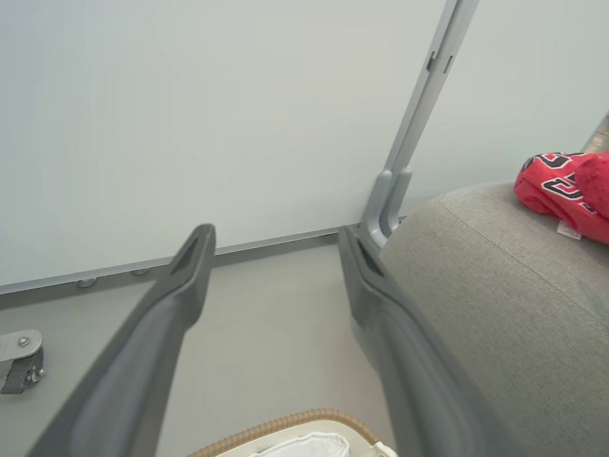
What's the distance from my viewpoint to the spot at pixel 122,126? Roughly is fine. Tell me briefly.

The depth of the spot at pixel 122,126 is 0.41 metres.

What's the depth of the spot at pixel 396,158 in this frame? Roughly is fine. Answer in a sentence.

From the lens, the spot at pixel 396,158 is about 0.77 metres away.

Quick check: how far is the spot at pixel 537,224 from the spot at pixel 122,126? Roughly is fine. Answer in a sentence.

A straight line from the spot at pixel 537,224 to the spot at pixel 122,126 would be 0.59 metres long.

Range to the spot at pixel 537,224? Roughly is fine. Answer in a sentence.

The camera sees the spot at pixel 537,224 at a depth of 0.43 metres.

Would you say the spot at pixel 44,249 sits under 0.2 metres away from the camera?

No.

